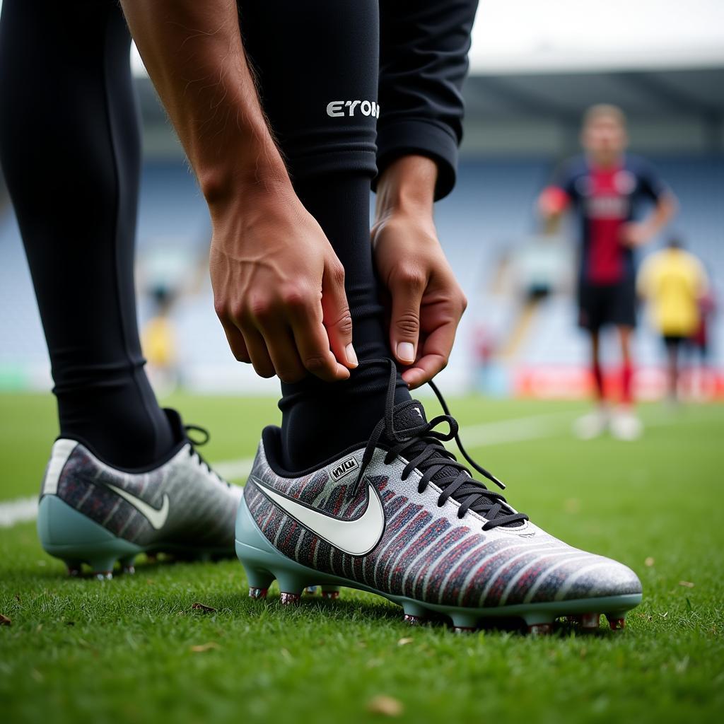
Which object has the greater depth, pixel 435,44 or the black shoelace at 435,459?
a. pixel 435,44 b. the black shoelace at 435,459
a.
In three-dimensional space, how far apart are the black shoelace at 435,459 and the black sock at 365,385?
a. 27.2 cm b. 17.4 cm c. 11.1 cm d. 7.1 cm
d.
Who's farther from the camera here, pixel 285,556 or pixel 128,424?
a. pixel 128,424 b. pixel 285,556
a.
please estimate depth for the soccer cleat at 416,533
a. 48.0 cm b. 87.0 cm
b.
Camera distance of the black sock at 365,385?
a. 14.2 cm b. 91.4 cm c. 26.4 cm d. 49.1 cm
b.
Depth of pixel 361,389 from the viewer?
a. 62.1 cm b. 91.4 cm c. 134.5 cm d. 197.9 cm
b.
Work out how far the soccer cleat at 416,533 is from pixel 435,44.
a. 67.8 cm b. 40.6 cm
b.
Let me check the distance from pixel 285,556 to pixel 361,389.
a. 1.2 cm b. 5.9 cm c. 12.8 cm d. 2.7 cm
c.
